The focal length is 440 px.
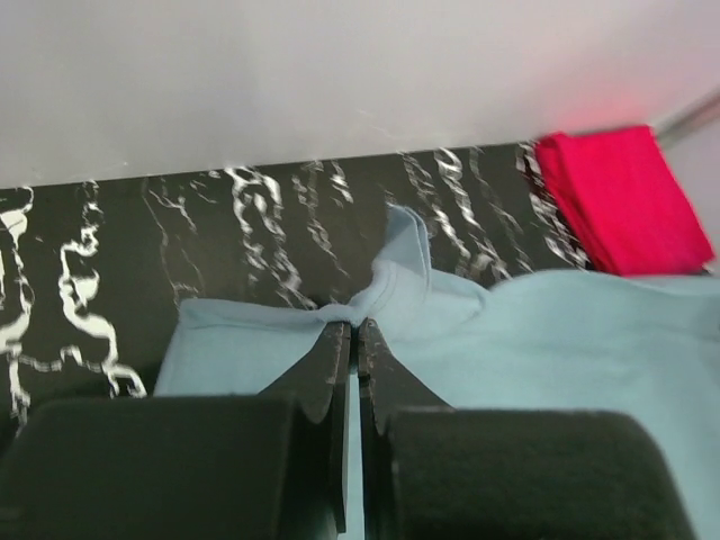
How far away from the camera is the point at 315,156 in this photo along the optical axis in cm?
39.0

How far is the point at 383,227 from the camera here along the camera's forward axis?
39.9 cm

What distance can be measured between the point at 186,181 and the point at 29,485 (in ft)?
1.116

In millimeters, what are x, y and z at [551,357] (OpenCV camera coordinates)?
(185, 81, 424)

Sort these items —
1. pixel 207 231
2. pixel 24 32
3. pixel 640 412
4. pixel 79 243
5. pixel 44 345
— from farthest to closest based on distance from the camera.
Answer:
1. pixel 640 412
2. pixel 207 231
3. pixel 79 243
4. pixel 44 345
5. pixel 24 32

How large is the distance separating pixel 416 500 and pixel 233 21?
0.252 metres

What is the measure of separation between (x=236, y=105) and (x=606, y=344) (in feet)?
1.385

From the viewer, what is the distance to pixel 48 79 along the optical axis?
22.0 centimetres

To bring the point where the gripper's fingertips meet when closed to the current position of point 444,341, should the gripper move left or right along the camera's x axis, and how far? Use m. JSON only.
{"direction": "right", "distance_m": 0.074}

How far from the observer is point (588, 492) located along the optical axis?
0.030 meters

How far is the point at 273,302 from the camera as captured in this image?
333mm

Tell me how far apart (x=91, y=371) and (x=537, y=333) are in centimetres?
36.8

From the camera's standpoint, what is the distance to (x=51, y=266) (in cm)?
28.2

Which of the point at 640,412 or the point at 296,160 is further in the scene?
the point at 640,412

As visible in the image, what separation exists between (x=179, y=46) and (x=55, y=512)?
25.1cm

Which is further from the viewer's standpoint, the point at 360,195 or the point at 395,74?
the point at 360,195

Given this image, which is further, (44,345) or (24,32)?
(44,345)

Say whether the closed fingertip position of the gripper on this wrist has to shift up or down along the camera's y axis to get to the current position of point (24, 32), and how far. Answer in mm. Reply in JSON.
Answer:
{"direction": "up", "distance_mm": 127}

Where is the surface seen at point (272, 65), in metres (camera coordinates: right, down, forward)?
(-0.054, -0.127, 0.265)

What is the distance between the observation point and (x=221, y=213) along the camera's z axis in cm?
34.2

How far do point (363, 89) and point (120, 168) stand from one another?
0.183 meters

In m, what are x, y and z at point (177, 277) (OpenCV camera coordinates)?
(-0.131, 0.002, 0.311)

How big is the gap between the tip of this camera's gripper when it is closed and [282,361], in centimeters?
17.6

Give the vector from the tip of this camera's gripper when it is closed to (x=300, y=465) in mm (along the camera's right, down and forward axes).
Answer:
(-4, 0, -105)

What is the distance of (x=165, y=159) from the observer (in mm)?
318

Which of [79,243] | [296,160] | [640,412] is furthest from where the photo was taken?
[640,412]

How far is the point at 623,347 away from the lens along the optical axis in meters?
0.465
